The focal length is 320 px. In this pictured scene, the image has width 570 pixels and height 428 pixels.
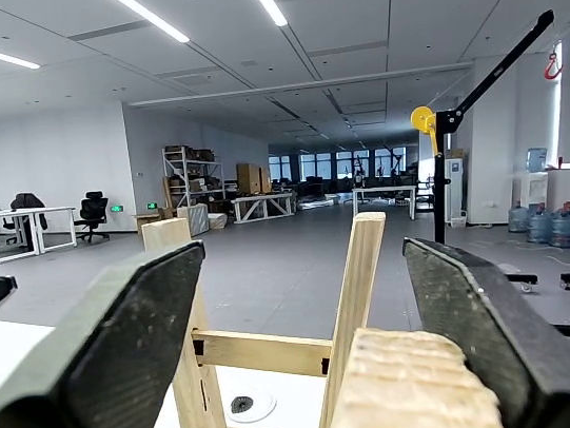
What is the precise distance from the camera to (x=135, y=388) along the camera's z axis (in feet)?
0.213

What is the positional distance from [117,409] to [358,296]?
15.5 centimetres

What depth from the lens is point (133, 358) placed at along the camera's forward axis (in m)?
0.065

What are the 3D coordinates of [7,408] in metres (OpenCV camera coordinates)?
(-0.039, 0.028, 0.045)

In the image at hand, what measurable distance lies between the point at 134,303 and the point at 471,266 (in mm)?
72

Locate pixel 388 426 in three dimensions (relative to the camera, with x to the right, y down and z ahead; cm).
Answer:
(1.7, 3.5, 5.0)

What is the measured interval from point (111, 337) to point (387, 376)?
0.052 metres

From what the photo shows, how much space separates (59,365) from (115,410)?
1.6 centimetres

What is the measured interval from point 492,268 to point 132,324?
77 millimetres

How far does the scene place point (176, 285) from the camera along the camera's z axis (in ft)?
0.277

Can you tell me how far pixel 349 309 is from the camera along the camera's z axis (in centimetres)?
19.7

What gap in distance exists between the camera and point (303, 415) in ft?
1.144

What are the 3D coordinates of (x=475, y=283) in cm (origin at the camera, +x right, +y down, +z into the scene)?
(4.0, 1.4, 6.5)

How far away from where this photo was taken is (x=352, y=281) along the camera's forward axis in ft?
0.633

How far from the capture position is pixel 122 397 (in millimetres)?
62

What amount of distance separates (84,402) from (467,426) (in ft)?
0.207

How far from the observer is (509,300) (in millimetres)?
60

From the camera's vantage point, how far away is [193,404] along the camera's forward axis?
255 millimetres
